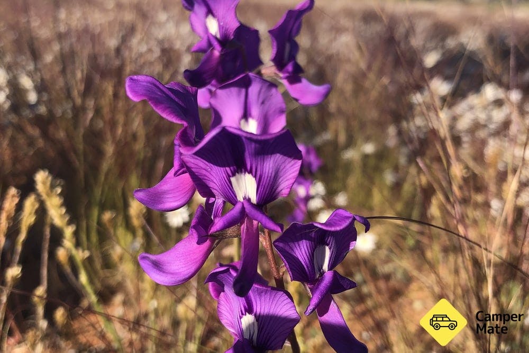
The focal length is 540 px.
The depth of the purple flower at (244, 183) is 11.1 centimetres.
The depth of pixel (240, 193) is 11.2 centimetres.
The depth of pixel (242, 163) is 10.9 centimetres.
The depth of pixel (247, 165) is 10.9 centimetres.
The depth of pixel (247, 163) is 10.8 centimetres.
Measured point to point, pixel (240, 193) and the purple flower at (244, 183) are 0.2 centimetres apart.
